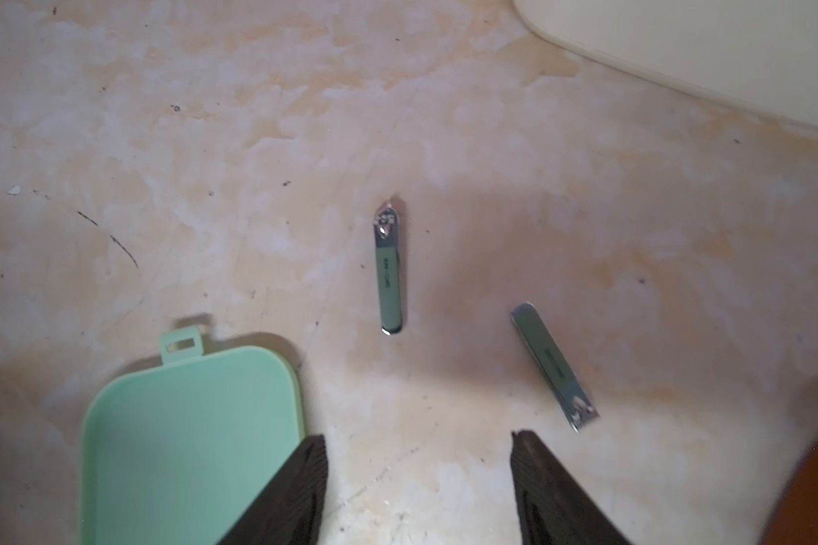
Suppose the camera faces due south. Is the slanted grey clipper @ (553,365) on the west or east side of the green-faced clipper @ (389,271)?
west

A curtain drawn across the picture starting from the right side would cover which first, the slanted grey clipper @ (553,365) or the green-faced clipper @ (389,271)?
the slanted grey clipper

